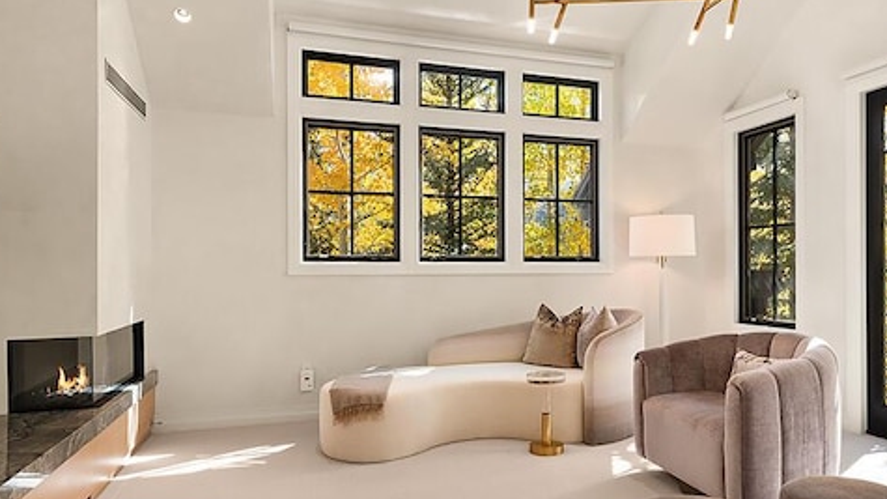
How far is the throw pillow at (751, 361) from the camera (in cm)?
327.3
